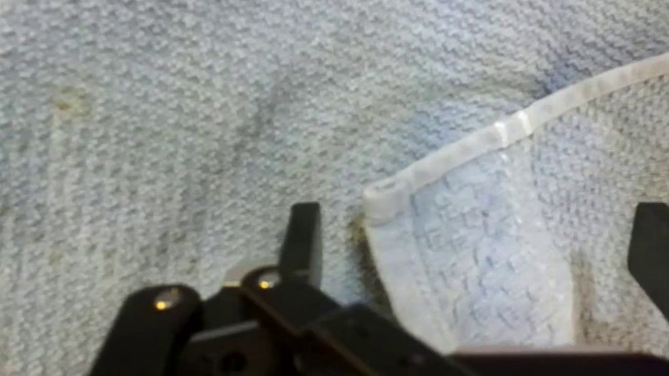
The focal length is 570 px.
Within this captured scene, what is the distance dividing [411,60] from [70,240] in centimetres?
11.1

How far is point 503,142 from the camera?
18.7 cm

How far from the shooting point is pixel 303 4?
0.564 ft

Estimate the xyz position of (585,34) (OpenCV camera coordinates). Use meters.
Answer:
(0.088, -0.054, 0.194)

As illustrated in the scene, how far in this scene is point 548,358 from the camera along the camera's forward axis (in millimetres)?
94

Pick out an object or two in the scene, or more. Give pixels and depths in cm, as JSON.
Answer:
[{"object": "towel", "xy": [221, 84], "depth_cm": 16.5}]

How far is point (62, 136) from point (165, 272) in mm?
46

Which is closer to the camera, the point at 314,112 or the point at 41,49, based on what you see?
the point at 41,49

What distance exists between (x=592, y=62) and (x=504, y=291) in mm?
86

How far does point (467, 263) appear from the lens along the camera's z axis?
0.19m

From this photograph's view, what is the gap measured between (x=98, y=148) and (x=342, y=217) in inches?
2.80

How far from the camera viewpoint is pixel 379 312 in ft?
0.59

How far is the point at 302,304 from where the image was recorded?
10.9cm

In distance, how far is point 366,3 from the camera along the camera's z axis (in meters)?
0.18

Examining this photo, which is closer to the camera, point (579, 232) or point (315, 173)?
point (315, 173)

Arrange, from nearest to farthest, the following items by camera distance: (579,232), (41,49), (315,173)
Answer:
(41,49) < (315,173) < (579,232)

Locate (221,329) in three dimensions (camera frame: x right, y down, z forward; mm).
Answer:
(-22, 27, 114)

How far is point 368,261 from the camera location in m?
0.18
